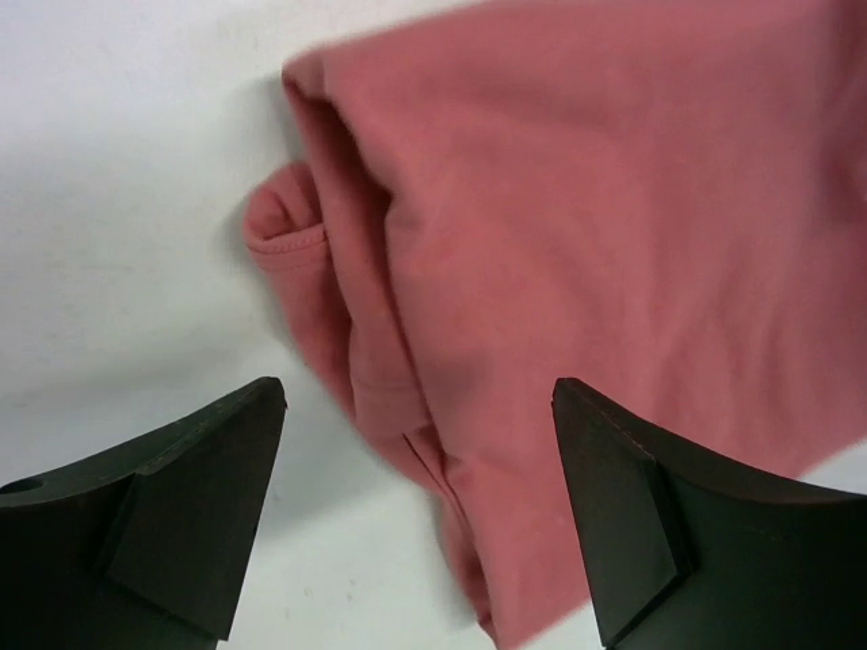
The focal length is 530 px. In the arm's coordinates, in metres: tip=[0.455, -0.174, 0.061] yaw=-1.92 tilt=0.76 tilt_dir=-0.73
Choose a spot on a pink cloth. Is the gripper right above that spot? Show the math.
Pink cloth: at (610, 195)
Where the gripper would land: (379, 354)
Error right in the image ≈ 0.101 m
Error up in the image ≈ 0.056 m
Image right, in the arm's axes = (cos(yaw), sin(yaw)) = (cos(-1.92), sin(-1.92)) = (-0.342, -0.940)
Image up, in the arm's axes = (-sin(yaw), cos(yaw)) = (0.940, -0.342)
Move = error right × image right + error up × image up = 0.101 × (-0.342, -0.940) + 0.056 × (0.940, -0.342) = (0.018, -0.114) m
Target = tip + move = (0.455, -0.174) + (0.018, -0.114) = (0.473, -0.288) m
Distance to move = √(0.018² + (-0.114)²) = 0.115 m
Lined up (within 0.02 m)? 0.115 ≥ 0.02, so no
